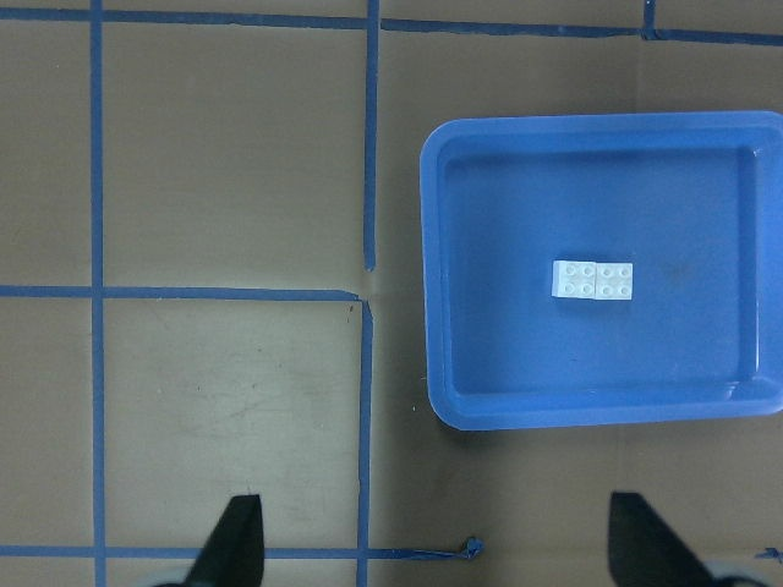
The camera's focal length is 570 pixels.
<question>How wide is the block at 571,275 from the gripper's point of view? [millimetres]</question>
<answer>35 millimetres or so.</answer>
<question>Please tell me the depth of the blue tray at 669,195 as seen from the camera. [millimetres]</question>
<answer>516 millimetres.</answer>
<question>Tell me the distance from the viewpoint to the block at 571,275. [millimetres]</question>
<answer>The camera is 499 millimetres from the block at 571,275.</answer>
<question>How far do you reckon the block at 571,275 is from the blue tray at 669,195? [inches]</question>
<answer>About 4.8 inches apart.</answer>
